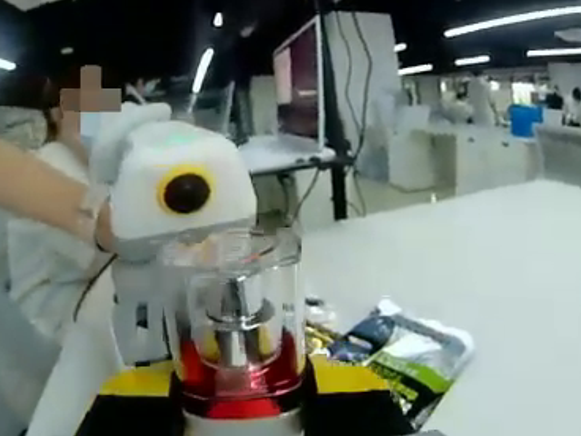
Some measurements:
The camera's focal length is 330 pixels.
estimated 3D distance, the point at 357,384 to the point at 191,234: 11 centimeters.
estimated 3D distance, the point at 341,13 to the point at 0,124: 534 centimeters.
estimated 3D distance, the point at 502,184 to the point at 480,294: 245 centimeters.
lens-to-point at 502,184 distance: 226 centimeters.
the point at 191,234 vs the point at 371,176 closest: The point at 191,234.
